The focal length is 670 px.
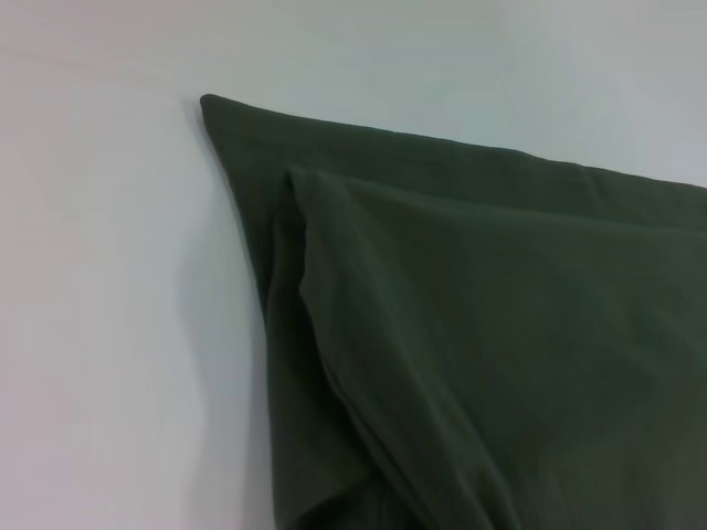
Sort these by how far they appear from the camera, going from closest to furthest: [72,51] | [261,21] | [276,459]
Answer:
[276,459] < [72,51] < [261,21]

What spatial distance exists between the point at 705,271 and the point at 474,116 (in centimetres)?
16.8

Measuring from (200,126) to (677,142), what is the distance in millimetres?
388

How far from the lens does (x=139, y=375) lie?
21.3cm

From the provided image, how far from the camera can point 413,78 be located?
15.81 inches

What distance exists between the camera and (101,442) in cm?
19.6

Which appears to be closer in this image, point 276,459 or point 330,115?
point 276,459

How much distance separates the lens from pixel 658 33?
2.209 feet

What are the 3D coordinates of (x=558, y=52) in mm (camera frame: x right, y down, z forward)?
(165, -168, 527)

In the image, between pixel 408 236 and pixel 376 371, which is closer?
pixel 376 371

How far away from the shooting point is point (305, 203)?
287mm

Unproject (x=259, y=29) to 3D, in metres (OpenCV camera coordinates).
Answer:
(-0.046, -0.127, 0.361)

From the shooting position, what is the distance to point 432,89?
1.323 ft

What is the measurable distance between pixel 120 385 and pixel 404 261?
0.451ft

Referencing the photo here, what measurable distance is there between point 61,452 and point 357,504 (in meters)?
0.094

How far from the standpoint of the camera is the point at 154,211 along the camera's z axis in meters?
0.255

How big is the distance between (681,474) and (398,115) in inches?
8.76

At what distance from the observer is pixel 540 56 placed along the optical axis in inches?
19.88

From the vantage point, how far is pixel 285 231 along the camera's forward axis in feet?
0.906

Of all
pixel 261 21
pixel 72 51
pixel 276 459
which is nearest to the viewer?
pixel 276 459

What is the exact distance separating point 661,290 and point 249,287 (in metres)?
0.244

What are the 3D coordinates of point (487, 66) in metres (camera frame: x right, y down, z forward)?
(0.095, -0.136, 0.456)
